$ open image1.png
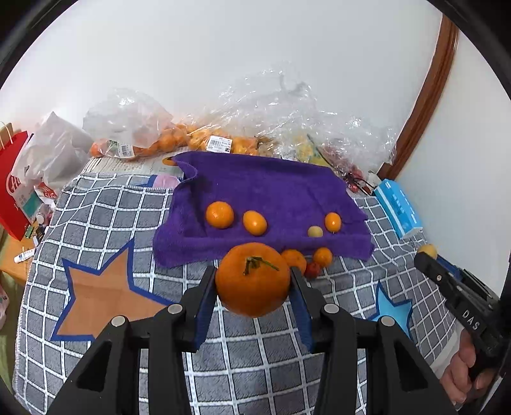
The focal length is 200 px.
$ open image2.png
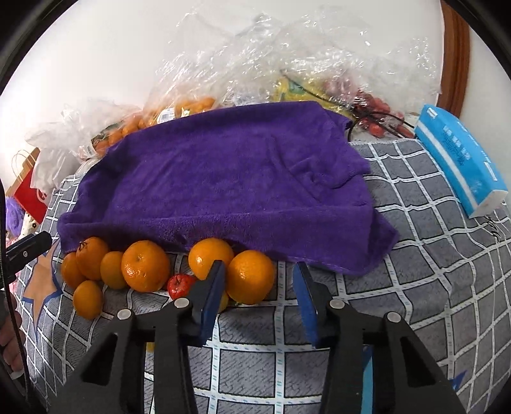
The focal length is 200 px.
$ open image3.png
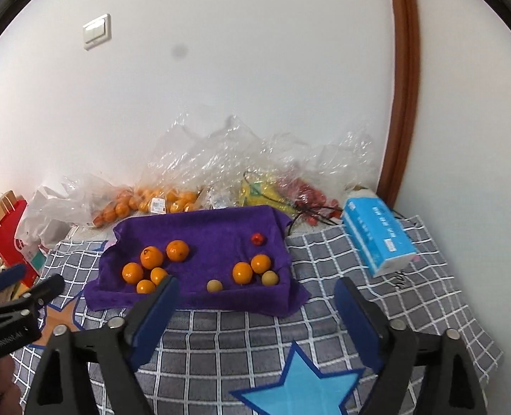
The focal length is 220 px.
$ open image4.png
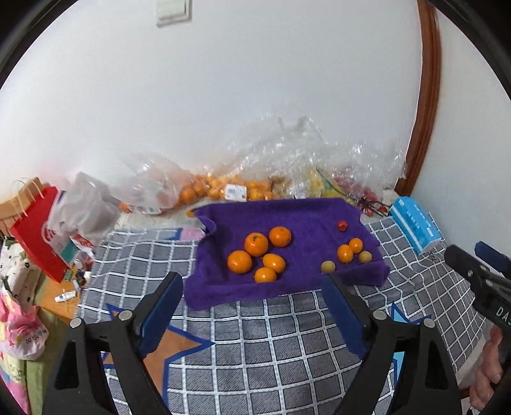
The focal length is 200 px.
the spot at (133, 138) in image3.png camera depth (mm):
494
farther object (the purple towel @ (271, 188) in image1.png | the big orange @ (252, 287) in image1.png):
purple towel
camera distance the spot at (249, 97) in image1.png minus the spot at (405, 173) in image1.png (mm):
-201
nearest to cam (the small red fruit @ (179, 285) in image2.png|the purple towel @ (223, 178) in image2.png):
small red fruit
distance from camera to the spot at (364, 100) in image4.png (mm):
427
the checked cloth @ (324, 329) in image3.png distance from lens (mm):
257
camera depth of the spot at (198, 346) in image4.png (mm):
230
